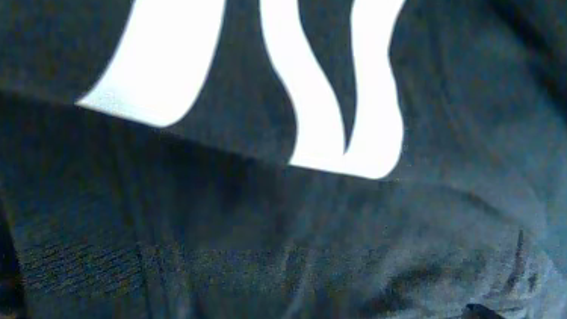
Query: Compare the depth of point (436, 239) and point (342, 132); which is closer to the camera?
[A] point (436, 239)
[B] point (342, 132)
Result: B
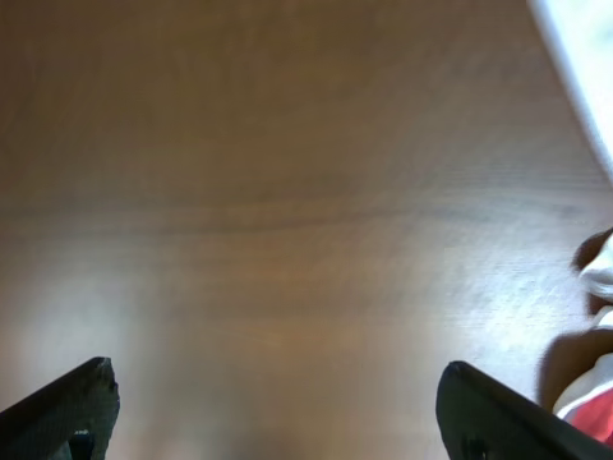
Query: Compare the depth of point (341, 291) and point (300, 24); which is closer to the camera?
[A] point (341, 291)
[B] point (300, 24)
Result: B
